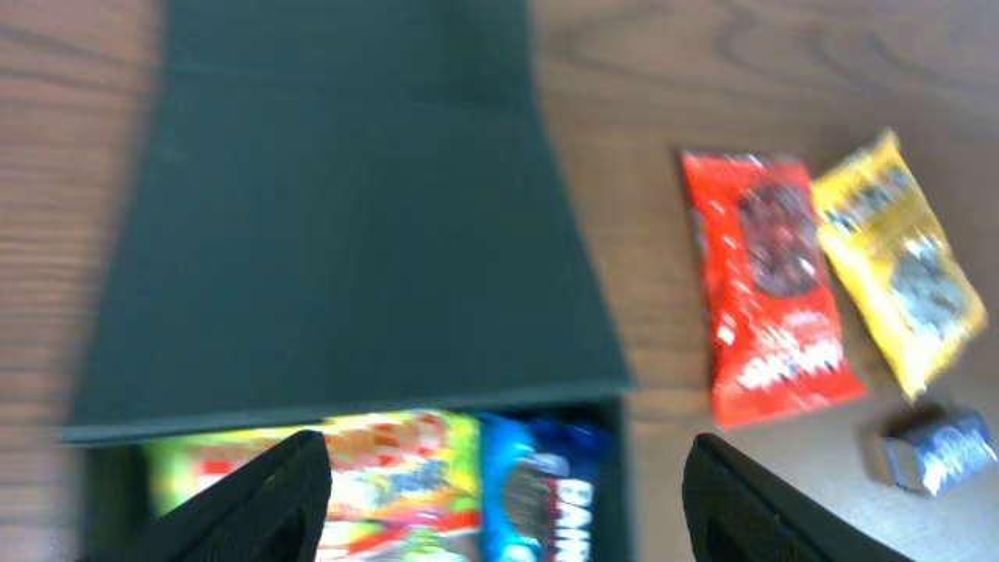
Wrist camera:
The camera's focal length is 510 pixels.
Tell me how much farther the gripper must advance to line up with the blue snack bar at x=942, y=451.
A: 195 millimetres
B: 354 millimetres
Answer:
A
How close are the fingertips to the red snack packet at x=782, y=373, distance-wise?
A: 134 millimetres
B: 289 millimetres
Answer:
B
teleop check: sideways distance from claw to the blue snack bar at x=942, y=451?
A: left 309 millimetres
B: right 309 millimetres
Answer:
B
gripper has to go left to reach the Haribo packet at x=882, y=239?
A: No
B: Yes
Answer:
A
How far is the Haribo packet at x=882, y=239 beyond where the jaws currently end, along the gripper axis?
A: 266 millimetres
B: 178 millimetres
Answer:
A
